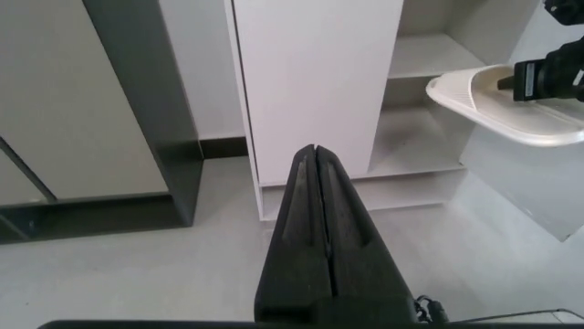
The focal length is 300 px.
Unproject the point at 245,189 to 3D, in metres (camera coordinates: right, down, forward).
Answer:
(-0.100, 0.046, 0.657)

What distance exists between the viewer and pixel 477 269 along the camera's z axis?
52.0 cm

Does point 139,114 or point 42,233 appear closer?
point 139,114

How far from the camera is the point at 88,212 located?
22.89 inches

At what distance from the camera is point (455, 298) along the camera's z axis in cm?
48.6

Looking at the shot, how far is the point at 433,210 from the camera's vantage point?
0.606 metres

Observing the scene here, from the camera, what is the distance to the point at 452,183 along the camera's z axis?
1.885 ft

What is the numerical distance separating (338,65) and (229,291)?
0.391 m

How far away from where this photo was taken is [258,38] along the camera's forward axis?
1.138ft

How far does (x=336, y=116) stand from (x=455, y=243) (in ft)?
1.131

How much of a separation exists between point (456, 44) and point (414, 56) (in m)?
0.100

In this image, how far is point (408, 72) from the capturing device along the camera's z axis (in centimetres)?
44.0

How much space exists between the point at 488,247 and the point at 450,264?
0.090 metres

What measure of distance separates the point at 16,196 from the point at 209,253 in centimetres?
31.9

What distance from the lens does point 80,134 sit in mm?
411

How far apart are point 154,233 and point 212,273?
0.152 meters

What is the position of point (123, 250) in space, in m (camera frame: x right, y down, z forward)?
(-0.311, 0.152, 0.550)

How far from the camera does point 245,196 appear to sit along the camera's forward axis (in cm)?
64.4

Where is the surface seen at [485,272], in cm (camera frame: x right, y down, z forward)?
(33.9, 18.1, 51.5)

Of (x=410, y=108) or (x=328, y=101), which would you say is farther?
(x=410, y=108)
